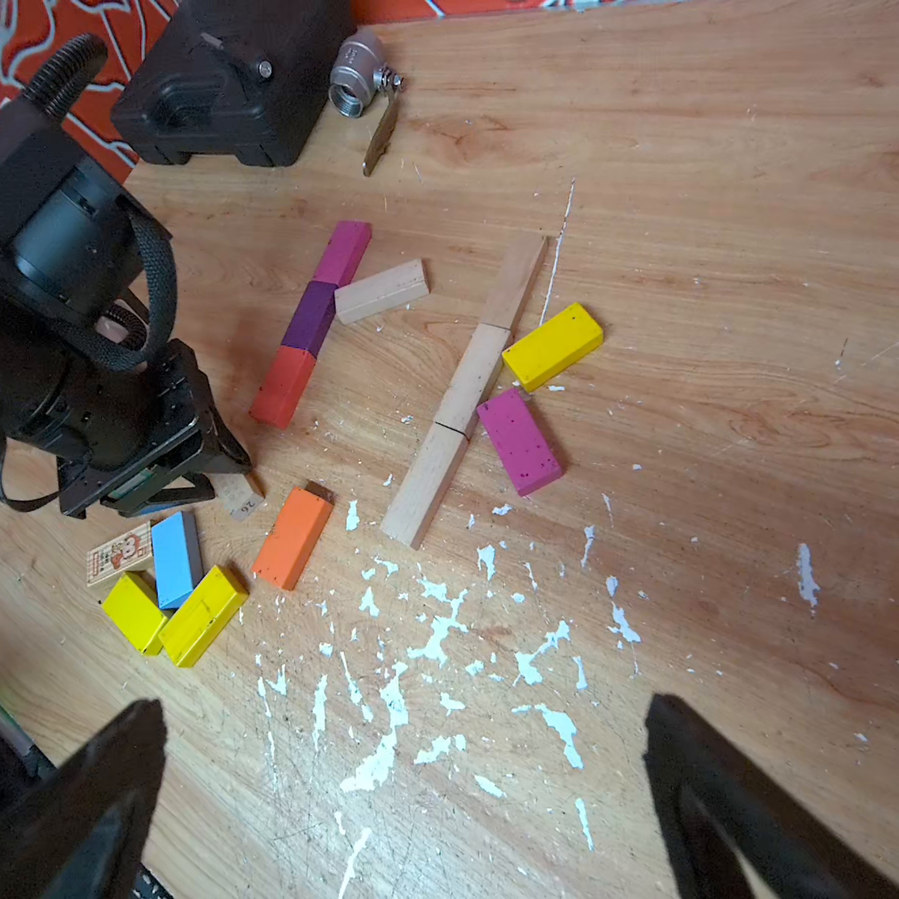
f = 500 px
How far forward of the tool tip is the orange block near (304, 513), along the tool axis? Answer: 22.5 cm
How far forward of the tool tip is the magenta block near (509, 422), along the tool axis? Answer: 22.8 cm
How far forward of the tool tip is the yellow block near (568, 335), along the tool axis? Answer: 26.1 cm
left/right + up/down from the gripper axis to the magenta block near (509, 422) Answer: 6.2 cm right, 4.6 cm down
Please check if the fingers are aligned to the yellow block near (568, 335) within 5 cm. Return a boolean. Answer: False
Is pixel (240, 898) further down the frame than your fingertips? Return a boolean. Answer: True
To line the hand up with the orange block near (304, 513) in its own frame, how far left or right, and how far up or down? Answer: 7.3 cm left, 11.0 cm down
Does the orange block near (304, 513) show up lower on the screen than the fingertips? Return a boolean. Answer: False
